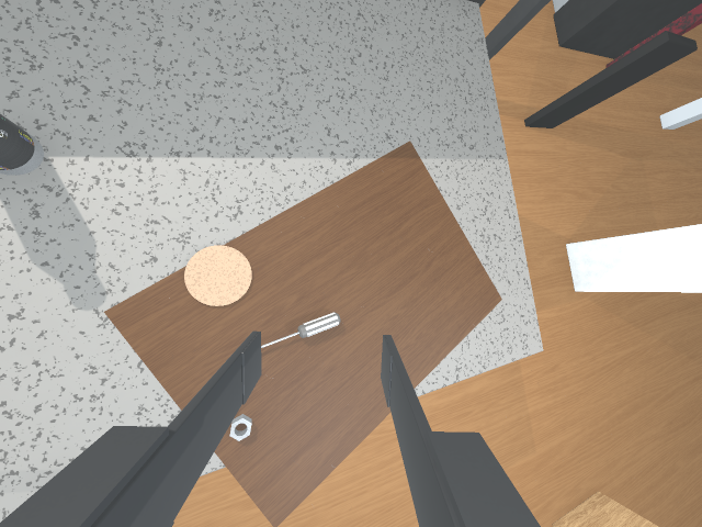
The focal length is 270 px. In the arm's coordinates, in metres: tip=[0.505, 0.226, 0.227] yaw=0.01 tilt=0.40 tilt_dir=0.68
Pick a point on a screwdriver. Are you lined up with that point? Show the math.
Screwdriver: pixel (314, 326)
Spot straight below the gripper: (277, 311)
Offset right in the picture ≈ 0.053 m
Offset up in the picture ≈ -0.021 m
Picture right, in the arm's axes = (cos(yaw), sin(yaw)) = (cos(0.01), sin(0.01)) = (1.000, 0.010)
Picture up, in the arm's axes = (-sin(yaw), cos(yaw)) = (-0.010, 1.000)
Move = offset right × picture right + offset up × picture up = 0.053 × (1.000, 0.010) + (-0.021) × (-0.010, 1.000) = (0.053, -0.020) m
New position = tip + move = (0.505, 0.226) + (0.053, -0.020) = (0.558, 0.206) m
Length of the move = √(0.053² + (-0.020)²) = 0.057 m
Lined up (within 0.02 m)? 0.057 ≥ 0.02, so no
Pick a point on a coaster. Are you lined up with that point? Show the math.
Coaster: pixel (217, 276)
Spot straight below the gripper: (277, 311)
Offset right in the picture ≈ -0.087 m
Offset up in the picture ≈ 0.050 m
Picture right, in the arm's axes = (cos(yaw), sin(yaw)) = (cos(0.01), sin(0.01)) = (1.000, 0.010)
Picture up, in the arm's axes = (-sin(yaw), cos(yaw)) = (-0.010, 1.000)
Move = offset right × picture right + offset up × picture up = -0.087 × (1.000, 0.010) + 0.050 × (-0.010, 1.000) = (-0.087, 0.049) m
New position = tip + move = (0.505, 0.226) + (-0.087, 0.049) = (0.418, 0.275) m
Length of the move = √((-0.087)² + 0.049²) = 0.100 m
Lined up (within 0.02 m)? 0.100 ≥ 0.02, so no
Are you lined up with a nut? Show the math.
Nut: pixel (242, 433)
Spot straight below the gripper: (277, 311)
Offset right in the picture ≈ -0.038 m
Offset up in the picture ≈ -0.166 m
Picture right, in the arm's axes = (cos(yaw), sin(yaw)) = (cos(0.01), sin(0.01)) = (1.000, 0.010)
Picture up, in the arm's axes = (-sin(yaw), cos(yaw)) = (-0.010, 1.000)
Move = offset right × picture right + offset up × picture up = -0.038 × (1.000, 0.010) + (-0.166) × (-0.010, 1.000) = (-0.036, -0.166) m
New position = tip + move = (0.505, 0.226) + (-0.036, -0.166) = (0.469, 0.060) m
Length of the move = √((-0.036)² + (-0.166)²) = 0.170 m
Lined up (within 0.02 m)? 0.170 ≥ 0.02, so no
